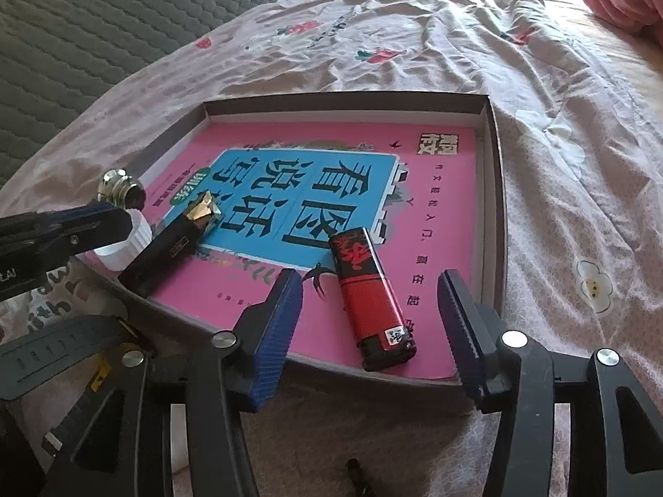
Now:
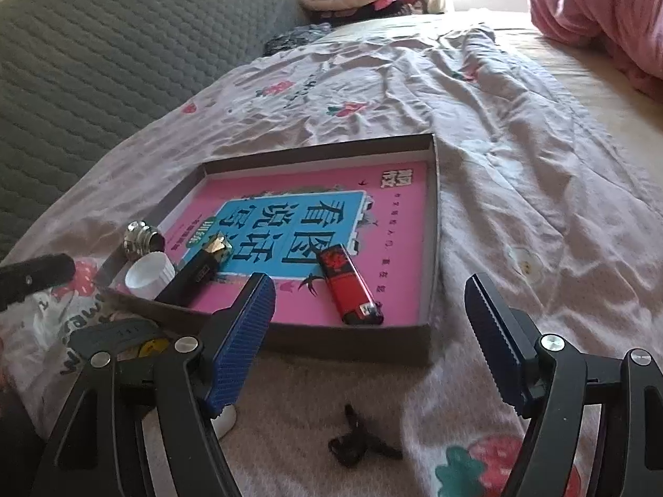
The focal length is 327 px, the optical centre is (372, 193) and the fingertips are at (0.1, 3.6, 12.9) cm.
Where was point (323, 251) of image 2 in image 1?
[339, 235]
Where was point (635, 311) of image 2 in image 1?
out of view
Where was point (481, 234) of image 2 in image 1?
[544, 236]
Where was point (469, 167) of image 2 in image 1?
[530, 144]
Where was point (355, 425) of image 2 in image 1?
[362, 491]
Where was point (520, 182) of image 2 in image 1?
[584, 173]
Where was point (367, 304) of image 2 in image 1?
[396, 329]
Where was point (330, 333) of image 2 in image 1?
[337, 369]
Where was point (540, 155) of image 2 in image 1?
[610, 144]
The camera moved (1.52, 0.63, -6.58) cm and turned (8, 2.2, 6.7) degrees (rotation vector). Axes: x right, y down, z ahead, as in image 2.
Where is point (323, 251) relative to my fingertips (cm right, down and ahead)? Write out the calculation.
In image 1: (339, 235)
Lens distortion: small
Corrected for the turn = (339, 235) rotated by (-8, -2.2, -6.7) degrees = (333, 287)
Shift in y = 287 - 251 = 36 px
Pixels from centre = 287 - 193 = 94 px
Depth = (focal length * move down - pixels from centre * move ahead) / shift = (327 * 0.63 - 94 * (-6.58)) / 36 = (206.01 - (-618.52)) / 36 = 824.53 / 36 = 22.9 cm
Right of the camera ≈ -3.5 cm
Down from the camera ≈ 4.2 cm
Offset = (right, down, depth) - fingertips = (-3.5, 4.2, 22.9) - (0.1, 3.6, 12.9) = (-3.6, 0.6, 10.0) cm
Would closing now pinch that exact spot? no
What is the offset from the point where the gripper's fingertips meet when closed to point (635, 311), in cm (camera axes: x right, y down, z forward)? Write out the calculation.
In image 1: out of view, so can't triangulate
Depth by eye ≈ 13.9 cm
Right of the camera ≈ 15.9 cm
Down from the camera ≈ 7.2 cm
Offset = (right, down, depth) - fingertips = (15.9, 7.2, 13.9) - (0.1, 3.6, 12.9) = (15.8, 3.6, 1.0) cm
Would closing now pinch that exact spot? no
